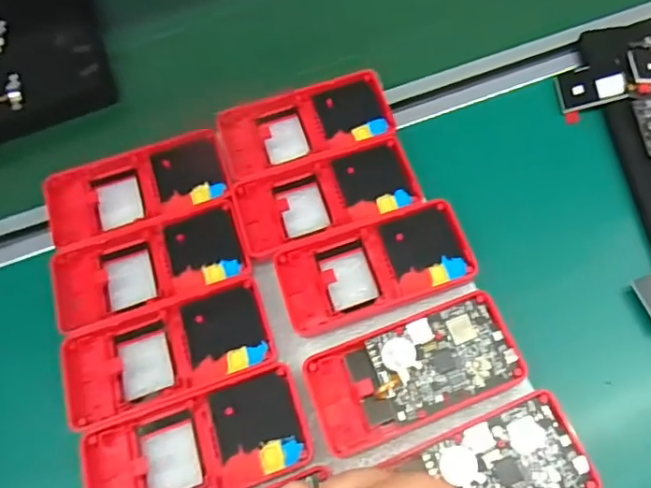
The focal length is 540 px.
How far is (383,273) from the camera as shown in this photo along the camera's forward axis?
0.35 m

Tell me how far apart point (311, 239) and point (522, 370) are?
0.520 ft

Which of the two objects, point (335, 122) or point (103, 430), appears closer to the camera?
point (103, 430)

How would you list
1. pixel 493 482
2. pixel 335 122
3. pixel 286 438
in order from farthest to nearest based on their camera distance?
pixel 335 122 > pixel 286 438 > pixel 493 482

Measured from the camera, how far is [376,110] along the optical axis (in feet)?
1.33

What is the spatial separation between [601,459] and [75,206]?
38.6cm

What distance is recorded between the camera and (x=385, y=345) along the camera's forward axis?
1.047 feet

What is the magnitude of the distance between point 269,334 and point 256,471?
3.17 inches

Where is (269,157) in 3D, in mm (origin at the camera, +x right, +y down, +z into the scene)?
(-38, -63, 407)

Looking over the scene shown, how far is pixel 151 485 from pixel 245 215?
17.5cm

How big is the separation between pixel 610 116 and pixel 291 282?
266 mm

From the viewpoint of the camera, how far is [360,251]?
36.5cm

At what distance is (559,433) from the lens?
28.0cm

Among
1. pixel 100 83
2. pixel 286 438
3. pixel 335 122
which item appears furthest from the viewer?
pixel 100 83

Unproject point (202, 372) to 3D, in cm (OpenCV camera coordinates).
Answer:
(-7.3, 7.9, 34.0)

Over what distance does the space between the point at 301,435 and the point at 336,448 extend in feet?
0.07

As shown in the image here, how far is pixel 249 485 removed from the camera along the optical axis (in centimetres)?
30.1

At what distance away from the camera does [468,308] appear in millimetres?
323

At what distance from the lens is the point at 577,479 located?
268 millimetres

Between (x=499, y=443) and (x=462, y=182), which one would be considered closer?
(x=499, y=443)

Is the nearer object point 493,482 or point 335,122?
point 493,482

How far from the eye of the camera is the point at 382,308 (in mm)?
339

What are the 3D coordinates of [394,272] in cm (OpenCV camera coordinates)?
(4.6, 1.9, 34.6)
